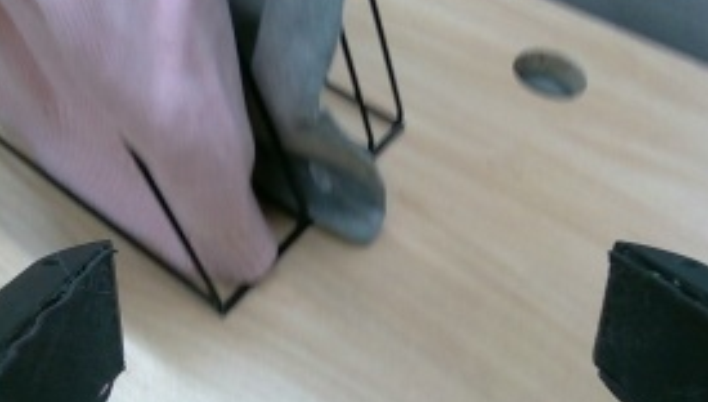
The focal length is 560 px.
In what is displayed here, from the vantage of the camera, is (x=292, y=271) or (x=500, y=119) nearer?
(x=292, y=271)

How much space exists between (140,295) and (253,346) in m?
0.06

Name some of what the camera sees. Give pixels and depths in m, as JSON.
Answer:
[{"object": "pink hat", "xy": [101, 76], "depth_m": 0.166}]

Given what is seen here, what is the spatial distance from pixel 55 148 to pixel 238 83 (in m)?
0.13

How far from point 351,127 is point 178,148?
0.16 meters

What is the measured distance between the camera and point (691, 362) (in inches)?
3.03

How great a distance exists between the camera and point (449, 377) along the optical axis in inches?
9.77

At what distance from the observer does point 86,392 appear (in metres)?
0.08

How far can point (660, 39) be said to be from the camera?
1.50m

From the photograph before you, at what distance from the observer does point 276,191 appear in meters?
0.29

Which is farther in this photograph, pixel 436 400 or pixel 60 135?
pixel 60 135

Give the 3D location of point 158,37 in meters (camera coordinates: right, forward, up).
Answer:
(-0.060, 0.169, 0.050)

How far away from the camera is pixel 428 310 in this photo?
267 mm

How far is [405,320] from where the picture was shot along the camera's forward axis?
26.2 centimetres

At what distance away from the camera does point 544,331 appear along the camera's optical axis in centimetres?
27.0

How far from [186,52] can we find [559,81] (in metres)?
0.29

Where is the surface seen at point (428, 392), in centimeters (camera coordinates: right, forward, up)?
(3.2, 24.2, -8.3)

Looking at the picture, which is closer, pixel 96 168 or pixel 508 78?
pixel 96 168
